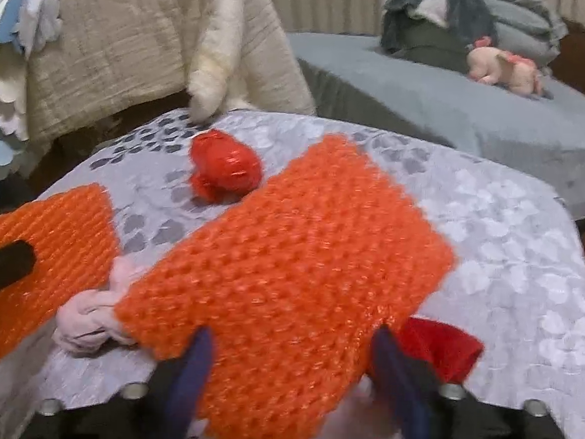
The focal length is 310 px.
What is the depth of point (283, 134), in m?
0.323
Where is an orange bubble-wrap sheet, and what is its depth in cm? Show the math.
Position in the image: (326, 254)
Endpoints: (219, 217), (359, 377)
Apparent size = √((359 - 219)² + (377 - 217)²) = 213 px
Real size ≈ 8.9 cm
Depth = focal length × real size / apparent size = 310 × 8.9 / 213 = 13.0 cm
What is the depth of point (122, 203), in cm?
25.1
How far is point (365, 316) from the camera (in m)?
0.121
